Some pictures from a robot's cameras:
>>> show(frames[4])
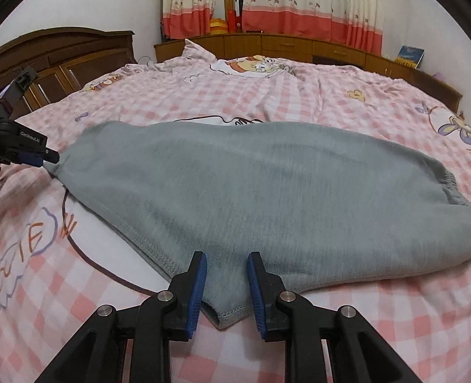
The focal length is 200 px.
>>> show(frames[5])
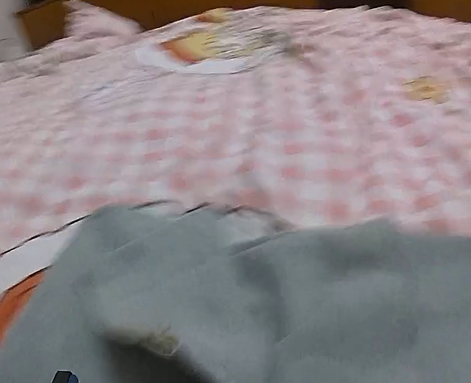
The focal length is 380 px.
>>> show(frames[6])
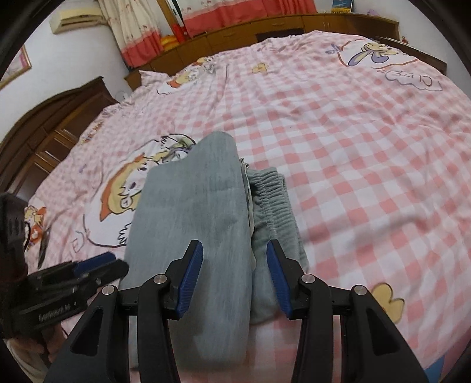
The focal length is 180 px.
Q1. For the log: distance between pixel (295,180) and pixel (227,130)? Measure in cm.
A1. 15.1 cm

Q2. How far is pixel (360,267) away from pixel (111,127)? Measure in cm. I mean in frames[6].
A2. 95.2 cm

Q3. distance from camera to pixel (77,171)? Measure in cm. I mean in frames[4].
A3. 20.5 cm

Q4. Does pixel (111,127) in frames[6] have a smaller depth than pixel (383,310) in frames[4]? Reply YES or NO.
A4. NO

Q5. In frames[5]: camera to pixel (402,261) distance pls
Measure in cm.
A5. 19.7 cm

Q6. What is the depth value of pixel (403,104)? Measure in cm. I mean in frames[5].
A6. 39.5 cm

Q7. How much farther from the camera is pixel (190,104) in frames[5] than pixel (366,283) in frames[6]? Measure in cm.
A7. 31.9 cm

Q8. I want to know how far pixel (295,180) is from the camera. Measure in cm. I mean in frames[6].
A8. 18.6 cm

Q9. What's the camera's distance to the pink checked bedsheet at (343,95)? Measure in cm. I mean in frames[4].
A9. 38.1 cm

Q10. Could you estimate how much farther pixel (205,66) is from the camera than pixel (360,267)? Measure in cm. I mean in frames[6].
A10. 52.6 cm

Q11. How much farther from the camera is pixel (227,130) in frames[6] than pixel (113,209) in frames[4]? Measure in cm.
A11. 13.8 cm

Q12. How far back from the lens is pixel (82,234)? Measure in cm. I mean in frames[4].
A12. 12.3 cm

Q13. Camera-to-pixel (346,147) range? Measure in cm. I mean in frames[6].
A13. 18.5 cm

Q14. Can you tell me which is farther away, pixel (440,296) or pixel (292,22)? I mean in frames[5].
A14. pixel (292,22)

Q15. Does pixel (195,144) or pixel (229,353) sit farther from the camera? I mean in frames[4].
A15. pixel (195,144)

